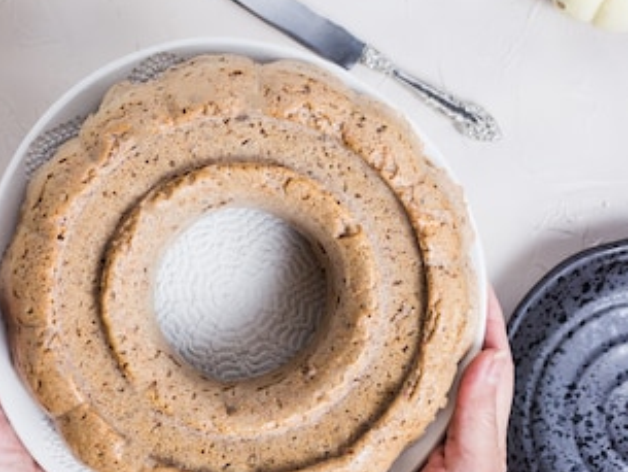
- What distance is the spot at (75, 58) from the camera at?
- 44.6 inches
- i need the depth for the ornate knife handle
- 44.1 inches
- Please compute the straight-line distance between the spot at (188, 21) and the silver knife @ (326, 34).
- 3.2 inches
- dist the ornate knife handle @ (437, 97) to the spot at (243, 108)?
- 8.7 inches
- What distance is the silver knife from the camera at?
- 43.8 inches
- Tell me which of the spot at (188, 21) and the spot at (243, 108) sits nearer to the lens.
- the spot at (243, 108)
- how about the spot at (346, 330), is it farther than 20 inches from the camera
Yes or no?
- yes
